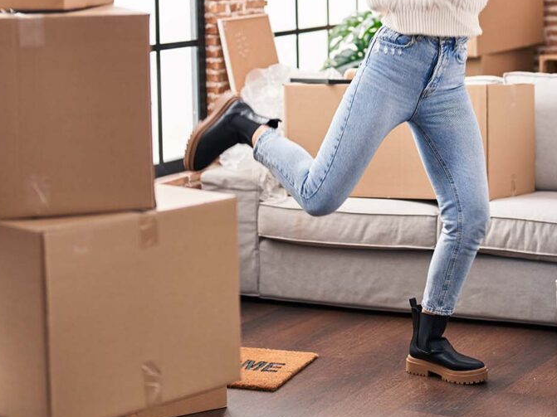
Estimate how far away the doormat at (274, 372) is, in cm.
368.9
